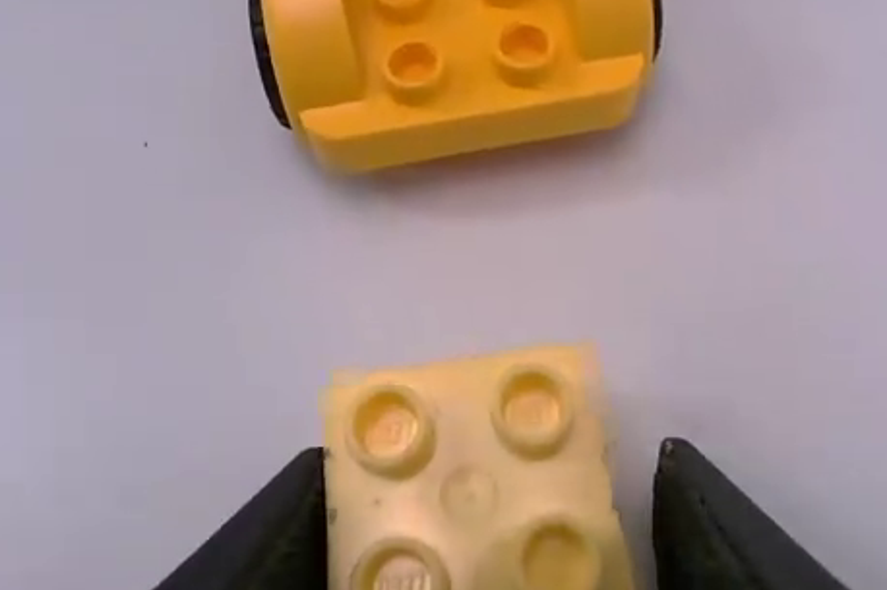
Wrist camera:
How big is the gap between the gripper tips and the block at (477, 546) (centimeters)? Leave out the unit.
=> 1.4
